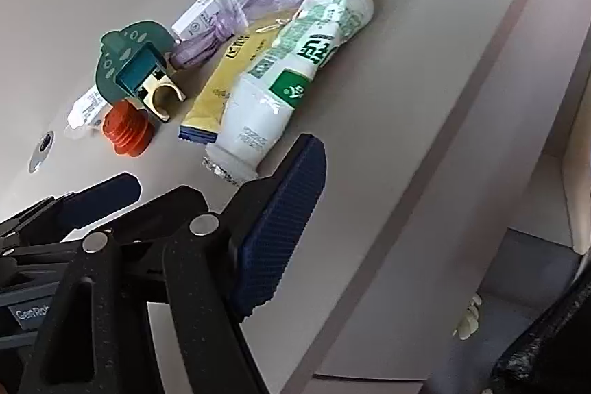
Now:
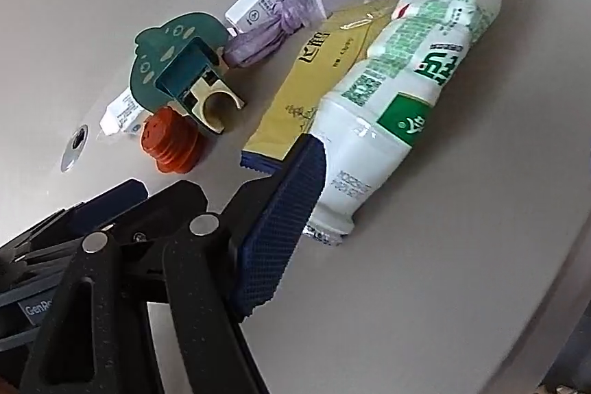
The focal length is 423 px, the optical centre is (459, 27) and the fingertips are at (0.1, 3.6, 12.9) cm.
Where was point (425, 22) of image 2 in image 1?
[309, 20]
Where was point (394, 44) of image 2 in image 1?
[286, 36]
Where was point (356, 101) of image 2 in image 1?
[257, 76]
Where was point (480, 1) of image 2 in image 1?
[349, 4]
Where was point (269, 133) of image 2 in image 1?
[199, 110]
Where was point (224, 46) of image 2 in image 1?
[170, 51]
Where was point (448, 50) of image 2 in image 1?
[322, 38]
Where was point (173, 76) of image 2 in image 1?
[129, 73]
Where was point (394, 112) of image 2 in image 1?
[281, 82]
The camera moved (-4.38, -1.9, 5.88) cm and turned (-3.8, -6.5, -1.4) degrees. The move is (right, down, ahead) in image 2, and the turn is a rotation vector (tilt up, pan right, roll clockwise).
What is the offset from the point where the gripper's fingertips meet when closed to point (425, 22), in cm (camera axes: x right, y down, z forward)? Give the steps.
Same point in image 1: (309, 20)
Lens distortion: too large to triangulate
Depth: about 17.9 cm
Right of the camera = (x - centre x) * depth / focal length = (425 - 459) * 17.9 / 423 = -1.4 cm
Down from the camera = (y - centre y) * depth / focal length = (22 - 27) * 17.9 / 423 = -0.2 cm
Offset = (right, down, depth) - fingertips = (-1.4, -0.2, 17.9) - (0.1, 3.6, 12.9) = (-1.5, -3.8, 5.0) cm
Between the fingers? no
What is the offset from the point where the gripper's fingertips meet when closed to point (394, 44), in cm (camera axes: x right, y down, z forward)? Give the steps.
Same point in image 1: (286, 36)
Lens distortion: too large to triangulate
Depth: about 17.4 cm
Right of the camera = (x - centre x) * depth / focal length = (394 - 459) * 17.4 / 423 = -2.7 cm
Down from the camera = (y - centre y) * depth / focal length = (44 - 27) * 17.4 / 423 = 0.7 cm
Offset = (right, down, depth) - fingertips = (-2.7, 0.7, 17.4) - (0.1, 3.6, 12.9) = (-2.8, -2.9, 4.5) cm
Between the fingers? no
